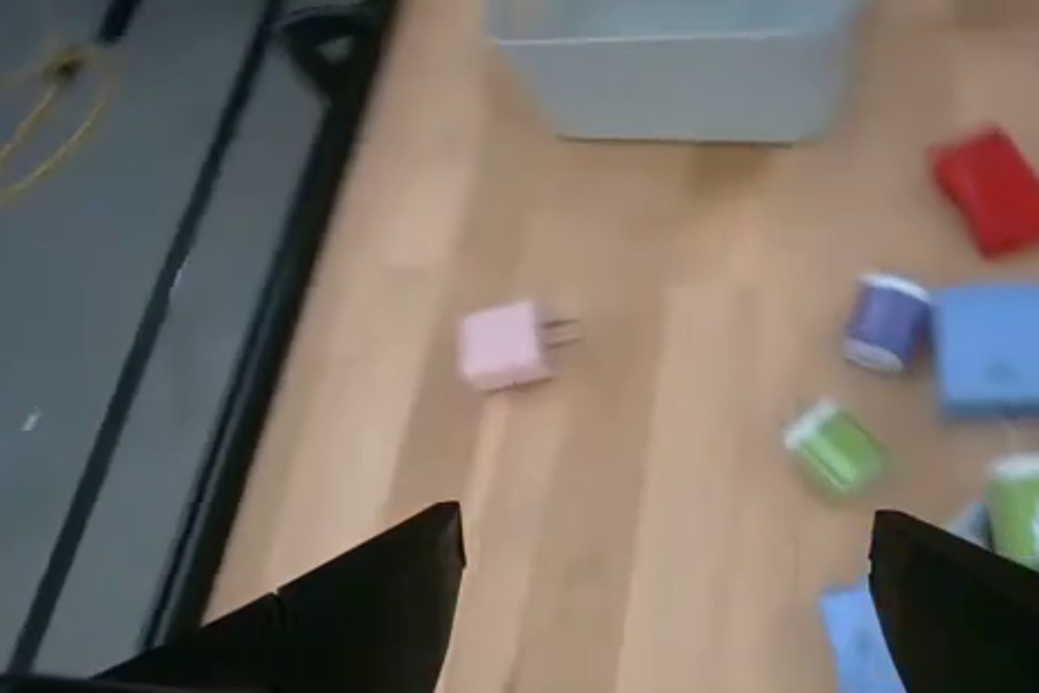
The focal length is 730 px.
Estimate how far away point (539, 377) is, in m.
0.389
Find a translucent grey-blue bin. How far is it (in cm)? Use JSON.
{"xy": [705, 70], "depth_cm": 36.3}
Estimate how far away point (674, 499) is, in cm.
34.9
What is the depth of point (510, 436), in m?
0.387
